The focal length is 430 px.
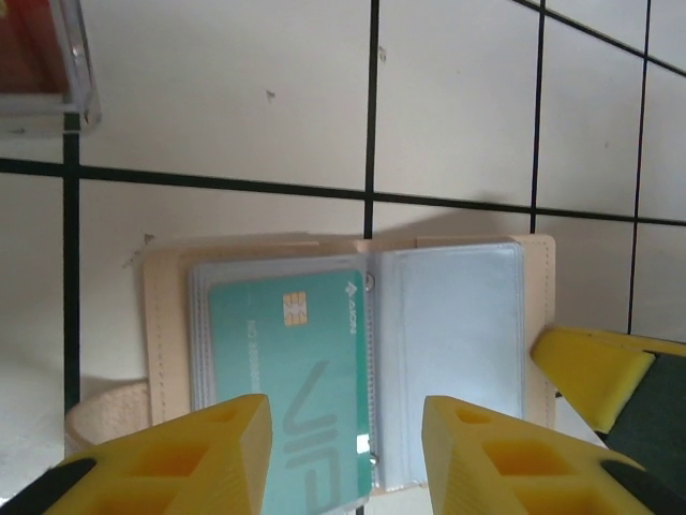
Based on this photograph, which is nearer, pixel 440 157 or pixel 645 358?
pixel 645 358

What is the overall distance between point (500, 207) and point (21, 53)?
18.5 cm

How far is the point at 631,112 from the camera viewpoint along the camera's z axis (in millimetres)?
254

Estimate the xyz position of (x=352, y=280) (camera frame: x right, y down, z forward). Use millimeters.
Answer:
(4, 7, 154)

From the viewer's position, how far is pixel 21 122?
11.1 centimetres

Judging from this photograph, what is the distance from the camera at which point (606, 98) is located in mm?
240

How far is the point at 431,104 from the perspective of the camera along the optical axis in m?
0.178

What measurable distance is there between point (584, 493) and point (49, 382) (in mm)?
130

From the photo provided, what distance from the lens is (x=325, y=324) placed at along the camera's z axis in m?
0.150

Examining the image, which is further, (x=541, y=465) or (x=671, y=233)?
(x=671, y=233)

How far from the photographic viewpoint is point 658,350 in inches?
6.01

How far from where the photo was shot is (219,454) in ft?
0.216

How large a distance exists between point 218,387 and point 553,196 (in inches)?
7.47

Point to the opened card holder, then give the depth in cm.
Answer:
(450, 322), 16.7 cm

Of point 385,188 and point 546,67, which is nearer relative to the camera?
point 385,188

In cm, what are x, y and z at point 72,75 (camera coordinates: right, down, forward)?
(-7.4, -5.1, 11.5)

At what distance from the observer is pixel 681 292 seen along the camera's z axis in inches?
11.70

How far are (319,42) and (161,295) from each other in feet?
0.341

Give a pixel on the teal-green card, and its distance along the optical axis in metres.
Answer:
(284,365), 0.143 metres
